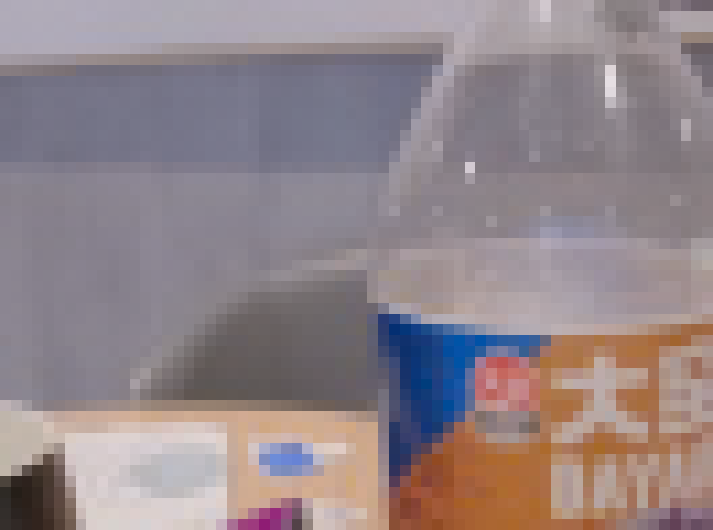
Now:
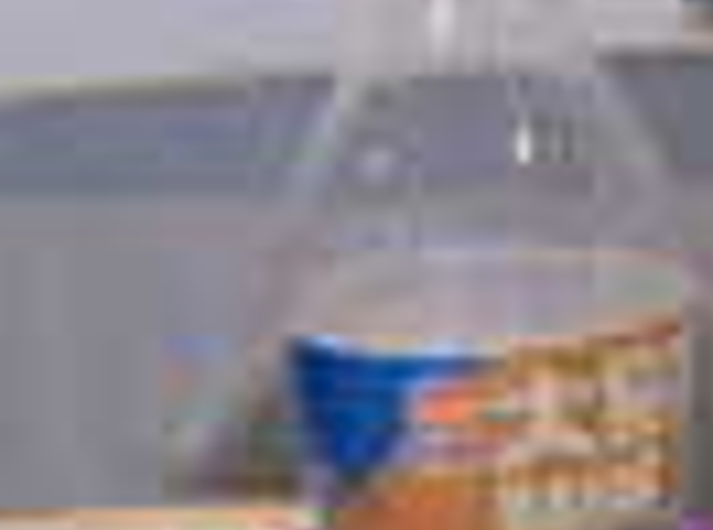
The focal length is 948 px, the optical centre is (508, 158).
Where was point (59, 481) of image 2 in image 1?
hidden
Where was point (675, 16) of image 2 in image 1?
hidden
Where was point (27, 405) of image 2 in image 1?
out of view
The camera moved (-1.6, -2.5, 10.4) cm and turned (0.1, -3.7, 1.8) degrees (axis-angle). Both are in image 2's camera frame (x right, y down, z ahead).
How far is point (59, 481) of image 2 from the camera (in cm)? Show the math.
Same point in image 1: hidden, so can't triangulate
Depth by eye ≈ 144.2 cm
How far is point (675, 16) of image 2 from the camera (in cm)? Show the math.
Same point in image 1: hidden, so can't triangulate
Depth by eye ≈ 114.2 cm
